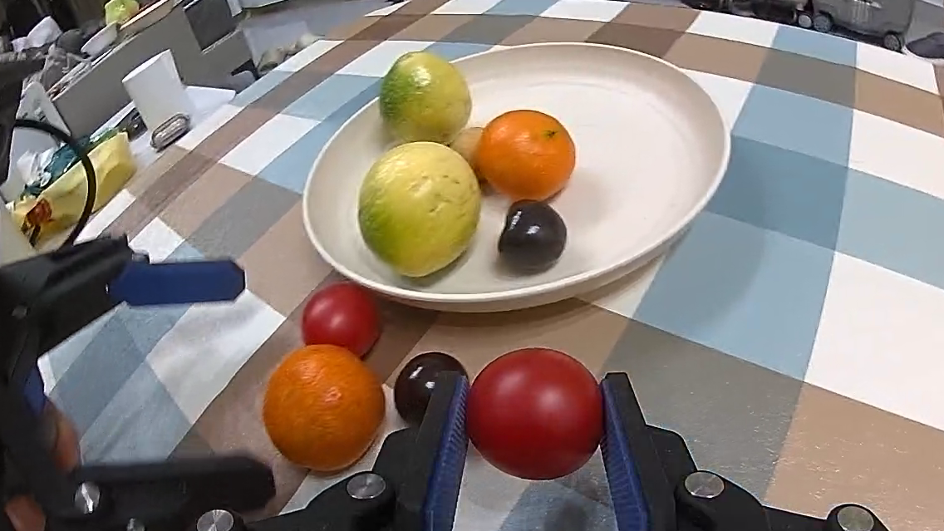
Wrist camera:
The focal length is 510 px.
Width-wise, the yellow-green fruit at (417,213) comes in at 49 mm.
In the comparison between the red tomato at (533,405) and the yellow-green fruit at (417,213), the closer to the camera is the red tomato.
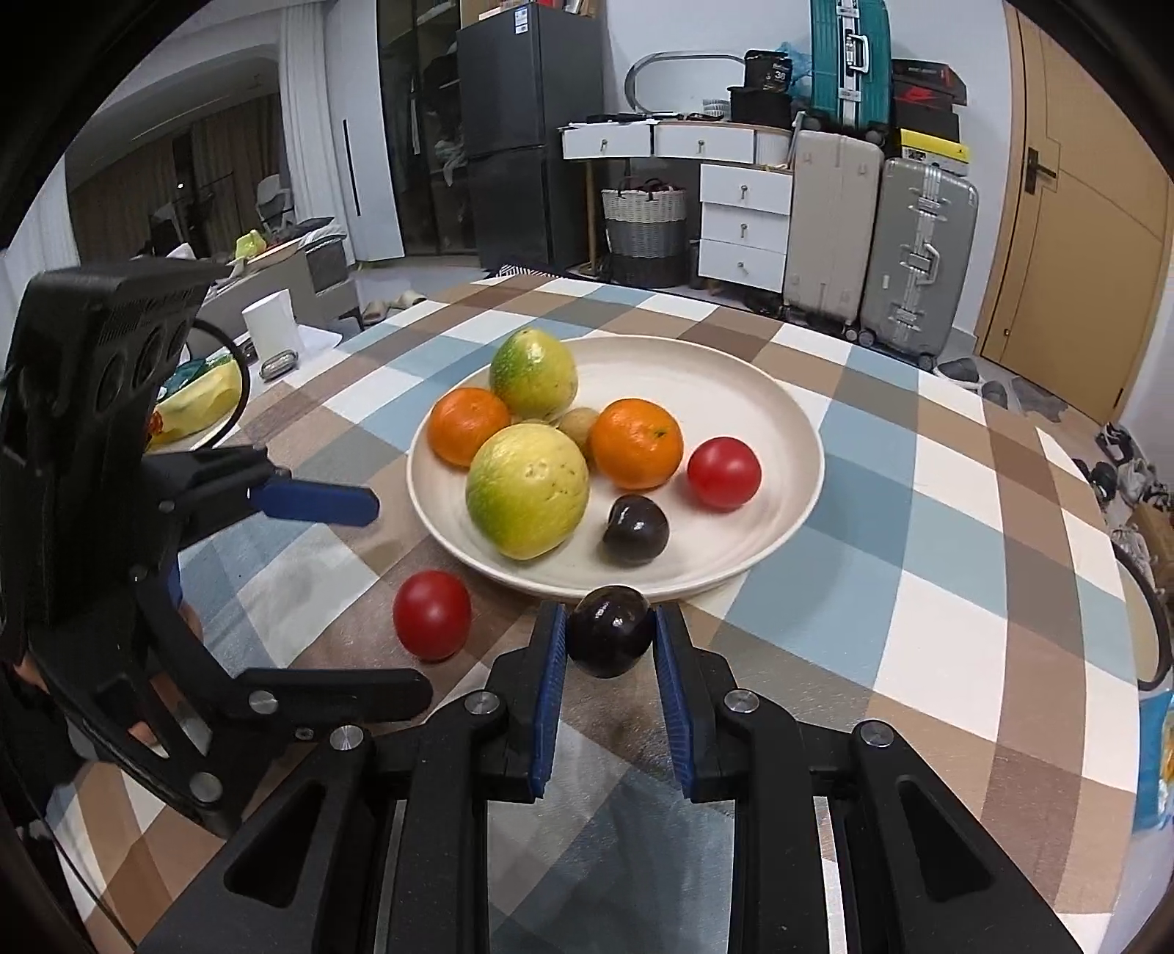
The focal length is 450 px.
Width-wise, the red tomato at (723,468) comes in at 31 mm.
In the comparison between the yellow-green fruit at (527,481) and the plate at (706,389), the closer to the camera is the yellow-green fruit.
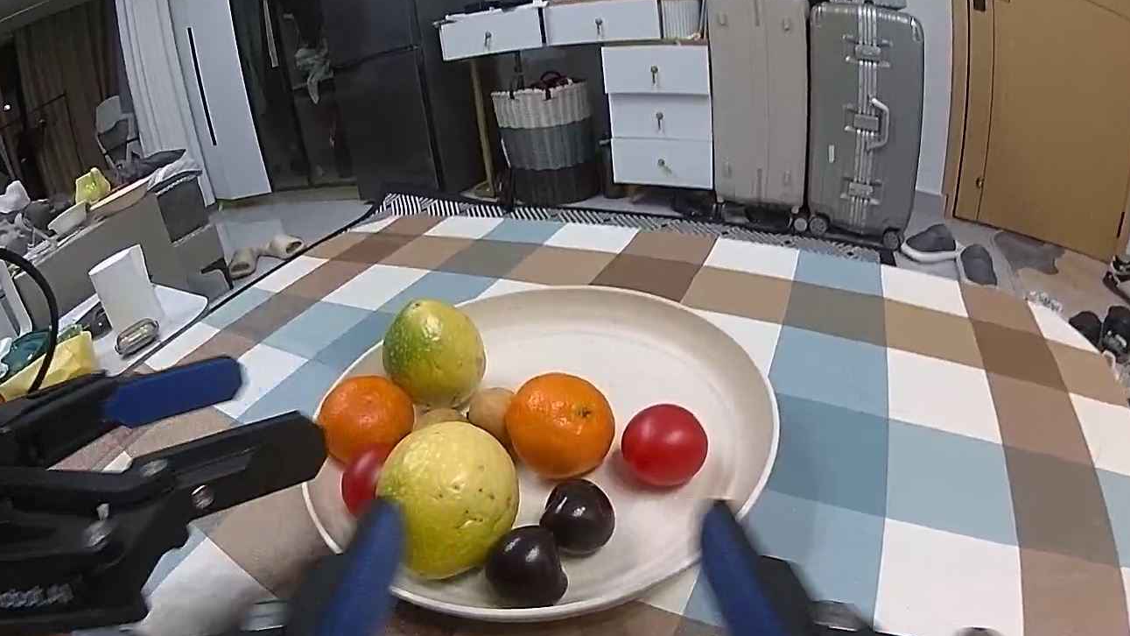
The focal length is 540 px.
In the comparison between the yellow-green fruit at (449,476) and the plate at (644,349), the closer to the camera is the yellow-green fruit.
